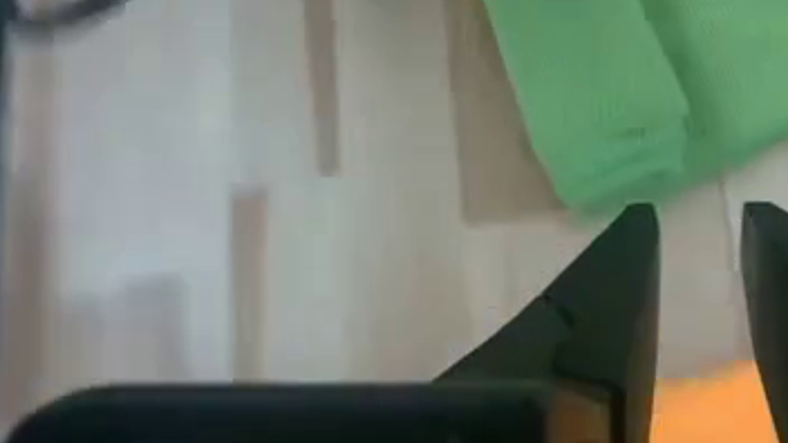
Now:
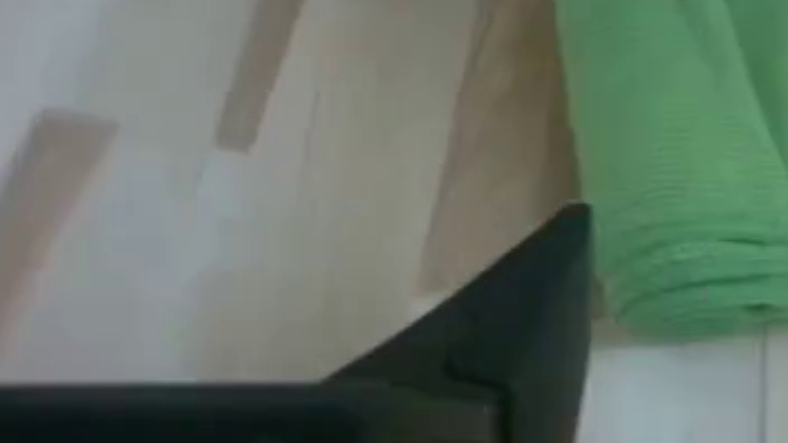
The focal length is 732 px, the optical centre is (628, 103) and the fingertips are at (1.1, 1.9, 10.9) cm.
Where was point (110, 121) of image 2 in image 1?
[264, 185]
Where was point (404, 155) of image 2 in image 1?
[430, 142]
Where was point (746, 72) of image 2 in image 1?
out of view
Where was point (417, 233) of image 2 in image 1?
[454, 193]
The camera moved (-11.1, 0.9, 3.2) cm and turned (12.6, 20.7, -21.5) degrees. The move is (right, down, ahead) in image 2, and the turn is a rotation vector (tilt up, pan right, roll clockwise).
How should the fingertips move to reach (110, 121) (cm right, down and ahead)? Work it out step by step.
Match in image 1: (264, 185)
Lens distortion: small
With the camera's turn undone = (264, 185) rotated by (-12.6, -20.7, 21.5) degrees = (-222, 151)
Parallax in x = -222 - 110 = -332 px
Pixels from centre = -222 - 628 = -850 px
Depth = (focal length · move right - pixels from centre · move ahead) / parallax = (732 · (-11.1) - (-850) · 3.2) / (-332) = (-8125.2 - (-2720)) / (-332) = -5405.2 / (-332) = 16.3 cm
Right of the camera ≈ -11.7 cm
Down from the camera ≈ 0.4 cm
Offset = (right, down, depth) - fingertips = (-11.7, 0.4, 16.3) - (1.1, 1.9, 10.9) = (-12.8, -1.5, 5.4) cm
Between the fingers? no
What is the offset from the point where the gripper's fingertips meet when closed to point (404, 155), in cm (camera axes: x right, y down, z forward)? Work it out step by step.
Match in image 1: (430, 142)
Lens distortion: small
With the camera's turn undone = (430, 142) rotated by (-12.6, -20.7, 21.5) degrees = (60, 178)
Parallax in x = 60 - 404 = -344 px
Pixels from centre = 60 - 628 = -568 px
Depth = (focal length · move right - pixels from centre · move ahead) / parallax = (732 · (-11.1) - (-568) · 3.2) / (-344) = (-8125.2 - (-1817.6)) / (-344) = -6307.6 / (-344) = 18.3 cm
Right of the camera = (x - centre x) · depth / focal length = (404 - 628) · 18.3 / 732 = -5.6 cm
Down from the camera = (y - centre y) · depth / focal length = (155 - 103) · 18.3 / 732 = 1.3 cm
Offset = (right, down, depth) - fingertips = (-5.6, 1.3, 18.3) - (1.1, 1.9, 10.9) = (-6.7, -0.6, 7.4) cm
Between the fingers? no
